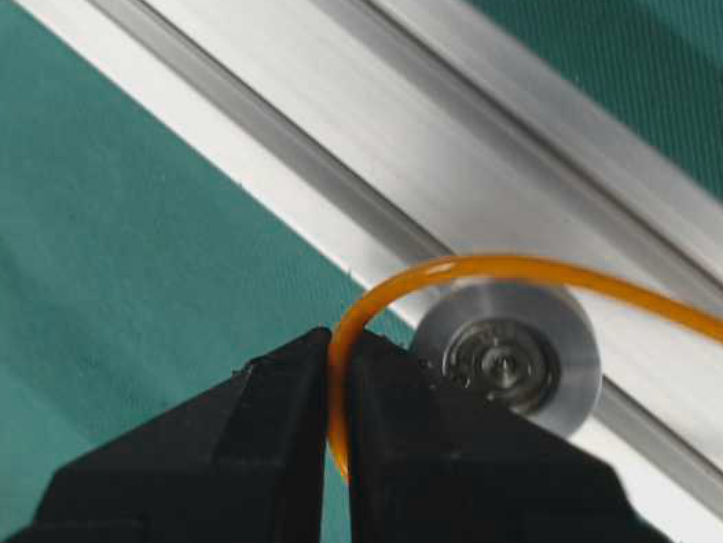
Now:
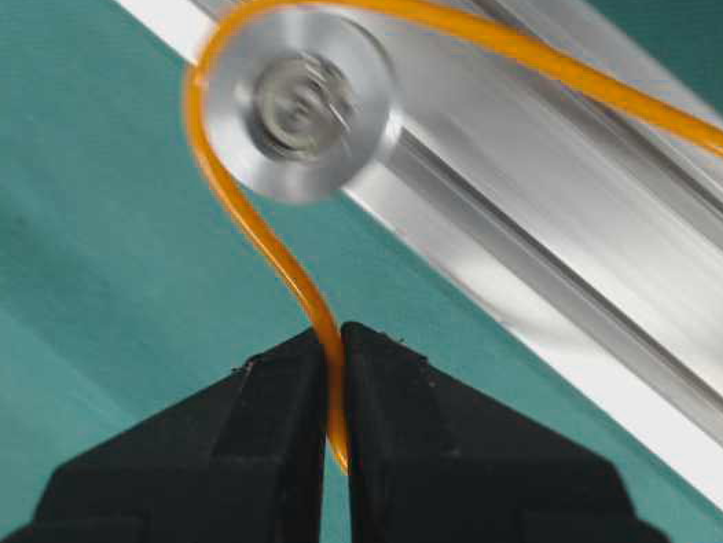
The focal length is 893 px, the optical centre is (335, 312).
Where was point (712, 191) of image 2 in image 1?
out of view
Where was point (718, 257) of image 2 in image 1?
out of view
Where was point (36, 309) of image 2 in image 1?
hidden
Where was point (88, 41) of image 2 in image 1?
[251, 234]
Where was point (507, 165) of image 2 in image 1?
[689, 394]
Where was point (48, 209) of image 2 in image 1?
[202, 389]
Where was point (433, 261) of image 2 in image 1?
hidden
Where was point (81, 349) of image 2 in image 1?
hidden
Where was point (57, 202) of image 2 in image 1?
[211, 383]
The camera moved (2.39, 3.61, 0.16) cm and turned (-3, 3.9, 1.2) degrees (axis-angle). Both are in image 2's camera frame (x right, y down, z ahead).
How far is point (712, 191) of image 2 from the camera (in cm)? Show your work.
Match in image 1: out of view, so can't triangulate
Depth by eye: about 18.2 cm
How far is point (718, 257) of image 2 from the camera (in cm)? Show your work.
Match in image 1: out of view, so can't triangulate
Depth by eye: about 18.2 cm
